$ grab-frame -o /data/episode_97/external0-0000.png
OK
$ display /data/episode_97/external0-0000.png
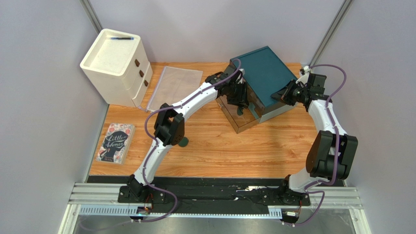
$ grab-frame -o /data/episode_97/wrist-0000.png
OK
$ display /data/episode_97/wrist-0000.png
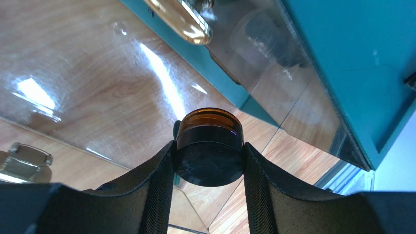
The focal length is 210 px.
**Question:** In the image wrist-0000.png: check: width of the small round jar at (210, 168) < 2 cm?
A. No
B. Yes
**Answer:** A.

